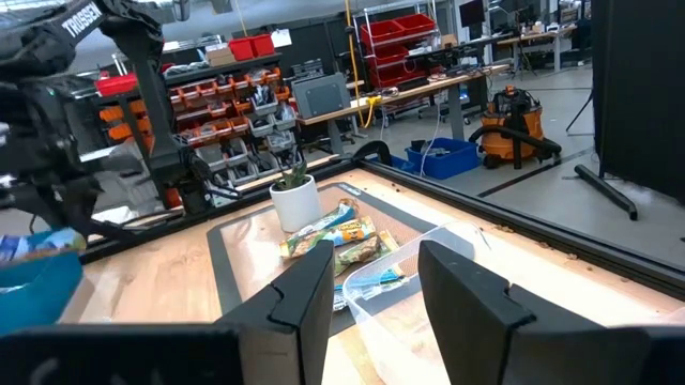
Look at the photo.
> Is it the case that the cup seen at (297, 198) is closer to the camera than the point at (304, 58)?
Yes.
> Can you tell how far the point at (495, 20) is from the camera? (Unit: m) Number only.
5.302
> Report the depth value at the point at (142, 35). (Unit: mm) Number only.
617
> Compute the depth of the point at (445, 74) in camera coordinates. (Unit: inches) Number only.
119.1
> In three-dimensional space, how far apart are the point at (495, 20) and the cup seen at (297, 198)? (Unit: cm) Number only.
596.5
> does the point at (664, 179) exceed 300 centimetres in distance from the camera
No.
